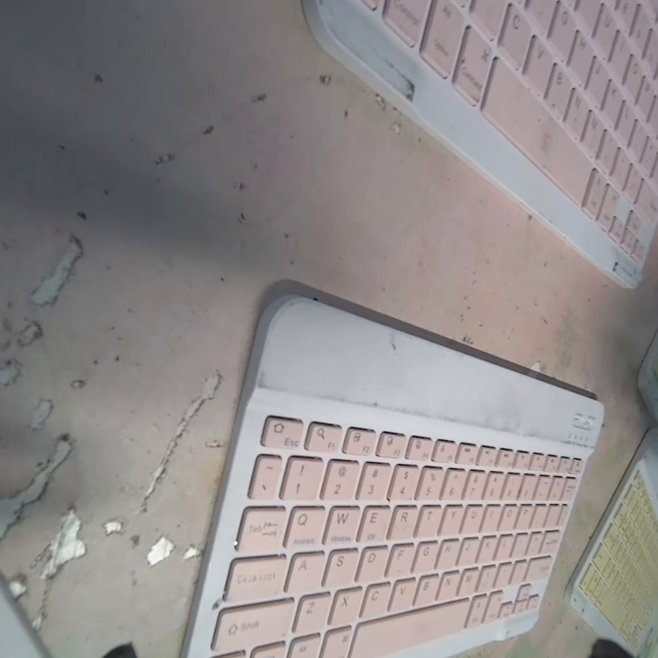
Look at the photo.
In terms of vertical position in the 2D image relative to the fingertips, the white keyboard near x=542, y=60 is further up.
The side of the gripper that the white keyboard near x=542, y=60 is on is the right.
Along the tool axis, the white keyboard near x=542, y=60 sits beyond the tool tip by 14.9 centimetres.
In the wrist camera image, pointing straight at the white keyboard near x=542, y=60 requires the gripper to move up.
